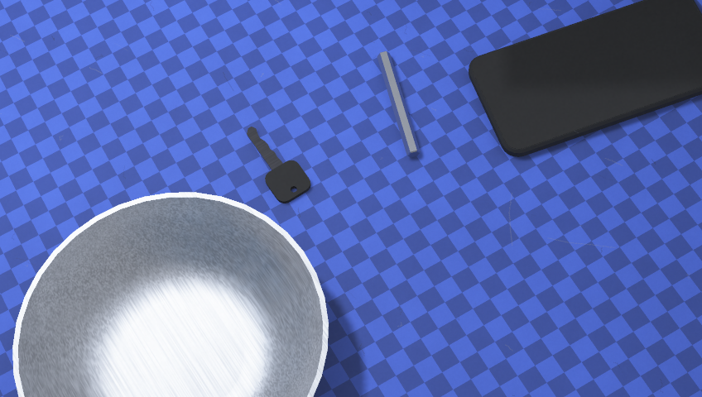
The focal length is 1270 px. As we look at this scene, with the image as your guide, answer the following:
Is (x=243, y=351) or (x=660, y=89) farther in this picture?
(x=660, y=89)

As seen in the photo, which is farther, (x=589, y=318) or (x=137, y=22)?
(x=137, y=22)

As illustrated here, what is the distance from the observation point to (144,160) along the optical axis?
78.3 cm

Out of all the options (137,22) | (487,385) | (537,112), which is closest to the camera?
(487,385)

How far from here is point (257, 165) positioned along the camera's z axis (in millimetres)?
777

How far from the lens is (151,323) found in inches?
28.84

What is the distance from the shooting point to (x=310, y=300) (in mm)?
704

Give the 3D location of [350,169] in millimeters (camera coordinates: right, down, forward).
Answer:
(0, -17, 772)

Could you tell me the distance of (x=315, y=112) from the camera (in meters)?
0.791

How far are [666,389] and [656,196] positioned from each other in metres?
0.118

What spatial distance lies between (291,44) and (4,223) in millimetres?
211

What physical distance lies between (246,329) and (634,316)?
22.1 cm

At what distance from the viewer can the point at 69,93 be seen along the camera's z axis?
0.807 metres

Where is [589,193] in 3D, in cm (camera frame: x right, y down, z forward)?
(14.2, -0.3, 75.5)

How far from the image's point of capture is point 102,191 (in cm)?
77.6

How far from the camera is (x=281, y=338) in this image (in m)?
0.717

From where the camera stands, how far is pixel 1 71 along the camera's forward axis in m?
0.818

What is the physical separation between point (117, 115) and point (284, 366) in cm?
20.4

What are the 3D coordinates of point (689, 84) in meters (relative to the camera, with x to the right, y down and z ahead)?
(0.207, -0.069, 0.773)

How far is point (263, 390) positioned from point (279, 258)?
7.5cm

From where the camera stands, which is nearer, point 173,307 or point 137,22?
point 173,307

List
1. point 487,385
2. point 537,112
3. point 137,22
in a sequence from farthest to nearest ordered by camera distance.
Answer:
point 137,22, point 537,112, point 487,385

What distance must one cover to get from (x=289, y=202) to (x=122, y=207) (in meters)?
0.101
